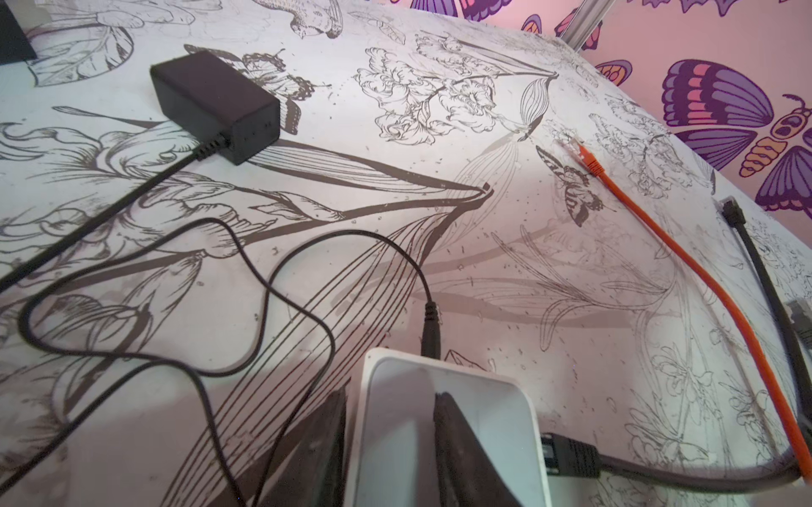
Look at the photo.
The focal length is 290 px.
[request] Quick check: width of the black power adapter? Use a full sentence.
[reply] To fit around the black power adapter, the fingers should spread 0.039 m.
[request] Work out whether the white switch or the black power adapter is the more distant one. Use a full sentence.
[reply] Of the white switch and the black power adapter, the one farther from the camera is the black power adapter.
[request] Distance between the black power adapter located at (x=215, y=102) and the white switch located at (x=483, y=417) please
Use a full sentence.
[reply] The real-world distance between the black power adapter and the white switch is approximately 0.171 m.
